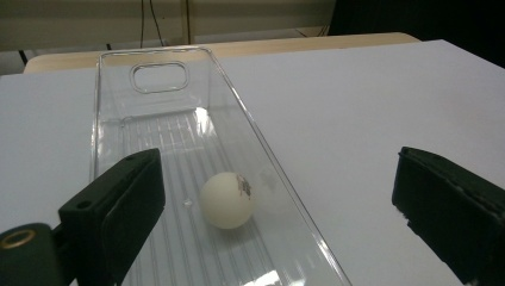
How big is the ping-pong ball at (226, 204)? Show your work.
True size ≈ 3.7 cm
Opposite edges: (226, 173), (226, 228)
Apparent size = 228 − 173 = 55 px
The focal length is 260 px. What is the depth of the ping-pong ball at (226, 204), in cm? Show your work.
Distance = focal length × true size ÷ apparent size = 260 × 3.7 ÷ 55 = 17.5 cm
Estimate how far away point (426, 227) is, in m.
0.074
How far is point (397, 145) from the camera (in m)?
0.295
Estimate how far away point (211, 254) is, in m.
0.184
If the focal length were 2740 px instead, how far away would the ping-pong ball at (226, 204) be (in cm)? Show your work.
Distance = focal length × true size ÷ apparent size = 2740 × 3.7 ÷ 55 = 184.3 cm
